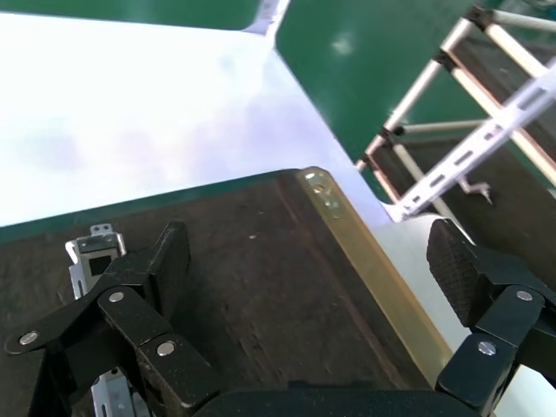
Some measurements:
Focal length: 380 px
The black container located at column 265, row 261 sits 35.8 cm from the camera.
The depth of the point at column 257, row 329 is 31.7 cm.
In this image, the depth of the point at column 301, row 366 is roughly 30.9 cm.
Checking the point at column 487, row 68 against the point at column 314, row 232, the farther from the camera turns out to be the point at column 487, row 68.
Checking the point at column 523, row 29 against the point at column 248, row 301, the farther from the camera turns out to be the point at column 523, row 29.
